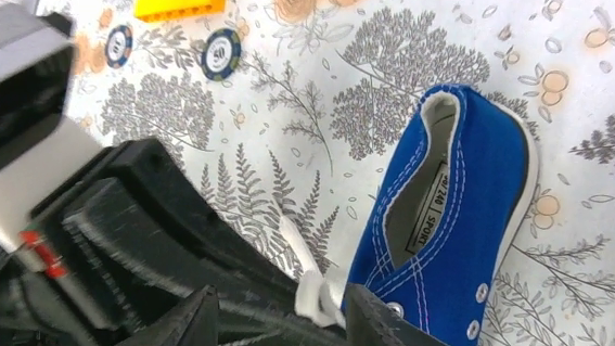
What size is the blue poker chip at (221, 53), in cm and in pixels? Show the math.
Physical size ≈ 4.0 cm
Endpoints: (221, 29), (221, 80)
Size in pixels = 80 − 29 = 51 px
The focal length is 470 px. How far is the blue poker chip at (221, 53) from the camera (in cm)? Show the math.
Distance = focal length × physical size / size in pixels = 470 × 4.0 / 51 = 36.9 cm
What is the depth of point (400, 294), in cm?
20.3
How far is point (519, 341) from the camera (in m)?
0.23
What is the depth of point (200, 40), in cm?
37.4
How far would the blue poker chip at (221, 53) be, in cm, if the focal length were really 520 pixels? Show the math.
Distance = focal length × physical size / size in pixels = 520 × 4.0 / 51 = 40.8 cm
